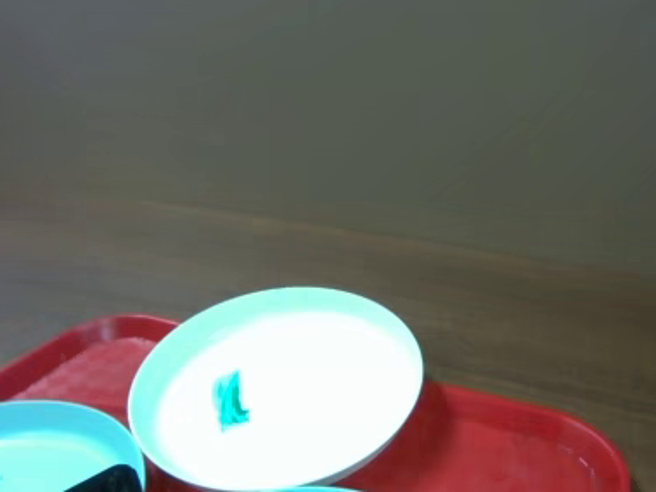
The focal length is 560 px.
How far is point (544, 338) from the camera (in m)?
0.476
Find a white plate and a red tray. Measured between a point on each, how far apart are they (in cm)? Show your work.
White plate: at (314, 387), depth ≈ 39.1 cm
Red tray: at (539, 473), depth ≈ 33.5 cm
Gap across the image ≈ 15.0 cm
Depth gap = 39.1 - 33.5 = 5.6 cm
Distance = √(gap across the image² + depth gap²) = √(15.0² + 5.6²) = 16.0 cm
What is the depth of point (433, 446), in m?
0.353
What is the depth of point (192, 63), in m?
0.634
